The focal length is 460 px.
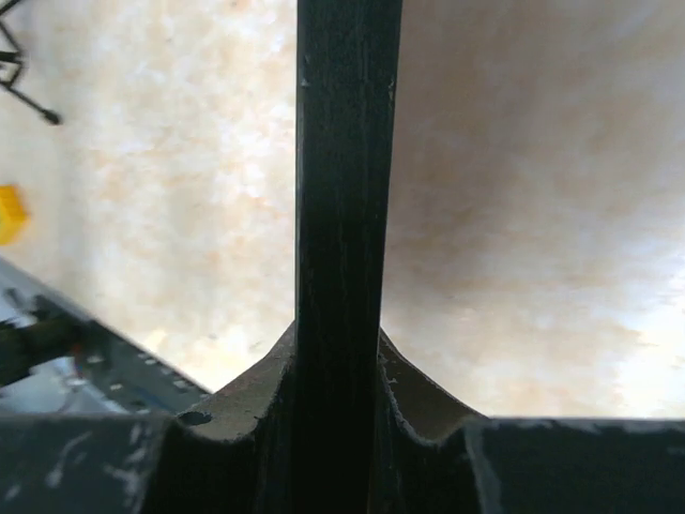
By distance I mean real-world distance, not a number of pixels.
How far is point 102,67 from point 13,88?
0.224m

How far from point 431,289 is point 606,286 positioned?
0.131 metres

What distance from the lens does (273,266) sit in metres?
0.483

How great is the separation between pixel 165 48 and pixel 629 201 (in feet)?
1.546

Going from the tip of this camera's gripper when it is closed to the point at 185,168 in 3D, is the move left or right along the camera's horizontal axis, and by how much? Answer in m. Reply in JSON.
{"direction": "left", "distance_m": 0.175}

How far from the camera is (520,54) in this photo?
1.048 feet

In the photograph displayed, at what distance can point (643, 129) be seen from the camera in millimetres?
290

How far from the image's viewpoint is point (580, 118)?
0.308 m

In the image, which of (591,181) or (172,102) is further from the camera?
(172,102)

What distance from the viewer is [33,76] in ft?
2.135

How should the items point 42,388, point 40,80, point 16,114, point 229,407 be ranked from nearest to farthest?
point 229,407 → point 40,80 → point 16,114 → point 42,388

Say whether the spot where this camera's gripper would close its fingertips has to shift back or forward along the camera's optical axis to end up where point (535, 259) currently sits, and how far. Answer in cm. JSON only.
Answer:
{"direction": "forward", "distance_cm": 19.4}

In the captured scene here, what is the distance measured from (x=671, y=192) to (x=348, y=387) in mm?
298

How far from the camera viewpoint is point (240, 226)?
0.497 m

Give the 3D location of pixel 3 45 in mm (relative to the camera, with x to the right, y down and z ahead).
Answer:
(-493, -307, 673)

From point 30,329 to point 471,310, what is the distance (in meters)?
0.643

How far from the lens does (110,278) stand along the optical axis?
0.653 meters

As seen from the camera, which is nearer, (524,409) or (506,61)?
(506,61)

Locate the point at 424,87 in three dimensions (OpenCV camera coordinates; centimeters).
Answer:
(6.4, -13.2, 36.0)

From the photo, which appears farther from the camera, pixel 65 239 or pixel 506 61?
pixel 65 239

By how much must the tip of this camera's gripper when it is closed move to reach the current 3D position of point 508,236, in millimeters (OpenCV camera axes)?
(128, -37, 200)

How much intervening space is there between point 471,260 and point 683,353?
0.155 m

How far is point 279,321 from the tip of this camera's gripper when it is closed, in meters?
0.355

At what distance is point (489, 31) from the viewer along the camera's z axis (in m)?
0.327

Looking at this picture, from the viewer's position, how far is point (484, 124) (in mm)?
342

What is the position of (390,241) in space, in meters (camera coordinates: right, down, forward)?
(0.042, -0.013, 0.405)

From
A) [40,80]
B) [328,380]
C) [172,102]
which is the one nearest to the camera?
[328,380]
